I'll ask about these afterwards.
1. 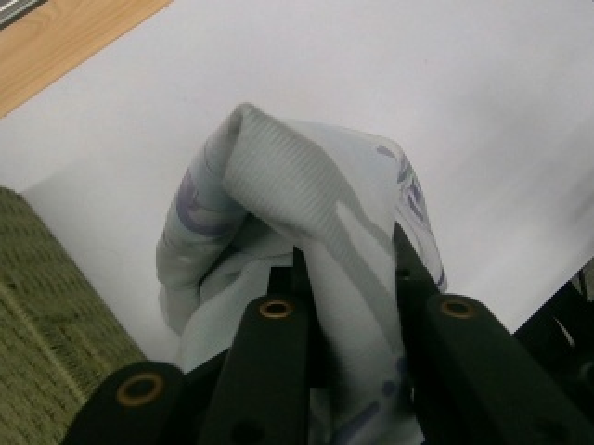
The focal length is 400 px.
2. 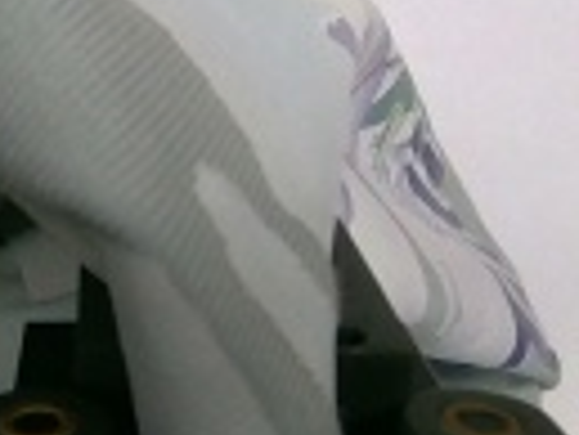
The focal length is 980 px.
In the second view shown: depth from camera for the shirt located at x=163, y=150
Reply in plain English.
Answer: The shirt located at x=163, y=150 has a depth from the camera of 0.073 m.
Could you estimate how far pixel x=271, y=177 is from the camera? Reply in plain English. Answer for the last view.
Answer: Along the camera's viewing axis, pixel x=271, y=177 is 0.078 m out.
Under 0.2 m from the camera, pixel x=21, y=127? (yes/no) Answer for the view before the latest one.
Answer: no
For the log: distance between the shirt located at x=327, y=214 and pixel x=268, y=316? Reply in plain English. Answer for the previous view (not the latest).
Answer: The distance separating the shirt located at x=327, y=214 and pixel x=268, y=316 is roughly 0.022 m.
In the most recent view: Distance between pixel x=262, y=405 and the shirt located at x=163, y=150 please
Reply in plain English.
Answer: The distance from pixel x=262, y=405 to the shirt located at x=163, y=150 is 0.021 m.
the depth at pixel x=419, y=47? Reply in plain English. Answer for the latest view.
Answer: From the lens, pixel x=419, y=47 is about 0.437 m away.
